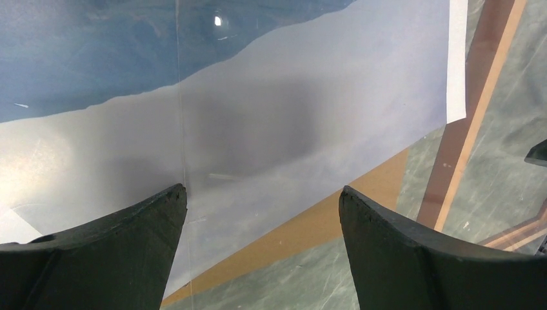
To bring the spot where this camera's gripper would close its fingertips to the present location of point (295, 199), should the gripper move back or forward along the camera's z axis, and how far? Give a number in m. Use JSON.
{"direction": "forward", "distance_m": 0.043}

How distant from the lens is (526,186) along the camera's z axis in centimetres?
37.8

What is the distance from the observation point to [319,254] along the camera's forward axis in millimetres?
237

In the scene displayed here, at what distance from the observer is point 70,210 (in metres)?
0.130

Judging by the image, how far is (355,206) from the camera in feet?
0.387

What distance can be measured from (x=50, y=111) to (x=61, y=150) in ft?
0.056

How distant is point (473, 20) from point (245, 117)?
190 mm

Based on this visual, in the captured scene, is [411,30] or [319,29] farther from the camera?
[411,30]

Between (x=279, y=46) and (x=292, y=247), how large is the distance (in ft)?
0.480

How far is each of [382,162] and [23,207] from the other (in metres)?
0.219

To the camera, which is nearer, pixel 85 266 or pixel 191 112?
pixel 85 266

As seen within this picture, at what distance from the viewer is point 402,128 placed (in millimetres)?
212

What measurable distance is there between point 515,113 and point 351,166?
217 millimetres

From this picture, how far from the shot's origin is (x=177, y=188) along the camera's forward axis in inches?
5.35

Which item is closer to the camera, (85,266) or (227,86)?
(85,266)

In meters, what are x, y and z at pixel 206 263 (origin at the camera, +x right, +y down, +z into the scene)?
(-0.044, 0.071, 0.184)

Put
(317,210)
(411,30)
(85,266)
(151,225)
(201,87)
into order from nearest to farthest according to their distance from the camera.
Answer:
(85,266) < (151,225) < (201,87) < (411,30) < (317,210)

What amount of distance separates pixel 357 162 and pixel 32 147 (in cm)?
18.5

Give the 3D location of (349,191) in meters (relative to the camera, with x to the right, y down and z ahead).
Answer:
(0.036, 0.016, 0.131)

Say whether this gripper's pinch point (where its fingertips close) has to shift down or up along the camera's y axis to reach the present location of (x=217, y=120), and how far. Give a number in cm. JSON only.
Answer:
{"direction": "up", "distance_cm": 3.6}

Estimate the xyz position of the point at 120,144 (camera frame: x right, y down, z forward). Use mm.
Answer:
(-71, -6, 128)

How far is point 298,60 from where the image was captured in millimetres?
150

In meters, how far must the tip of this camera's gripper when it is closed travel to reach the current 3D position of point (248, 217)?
0.040

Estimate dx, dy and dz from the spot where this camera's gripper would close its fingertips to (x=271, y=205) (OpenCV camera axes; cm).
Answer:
(0.6, 1.5, 3.6)

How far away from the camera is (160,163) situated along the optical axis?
5.51 inches

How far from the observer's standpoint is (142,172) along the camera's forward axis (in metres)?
0.138

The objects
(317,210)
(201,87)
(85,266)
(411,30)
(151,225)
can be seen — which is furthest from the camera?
(317,210)
